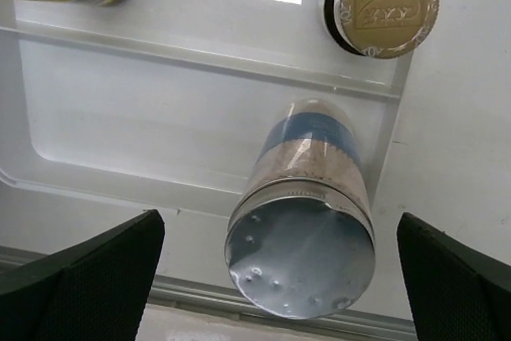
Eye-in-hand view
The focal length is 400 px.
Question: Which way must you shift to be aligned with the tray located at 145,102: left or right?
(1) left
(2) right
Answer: 1

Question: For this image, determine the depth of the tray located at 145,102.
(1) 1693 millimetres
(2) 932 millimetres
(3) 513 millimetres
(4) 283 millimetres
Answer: 4

